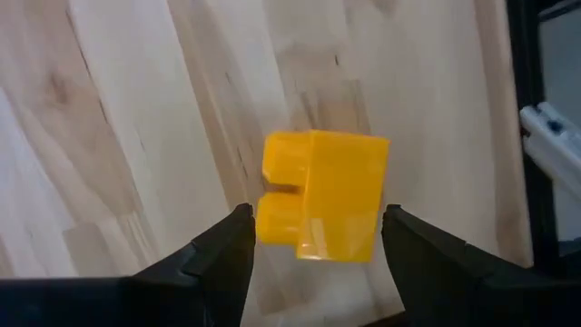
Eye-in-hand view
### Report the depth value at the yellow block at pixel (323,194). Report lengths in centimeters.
Around 13.8 centimetres.

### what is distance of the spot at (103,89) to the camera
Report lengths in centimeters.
Somewhere near 14.5 centimetres.

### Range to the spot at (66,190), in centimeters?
About 14.9 centimetres from the camera.

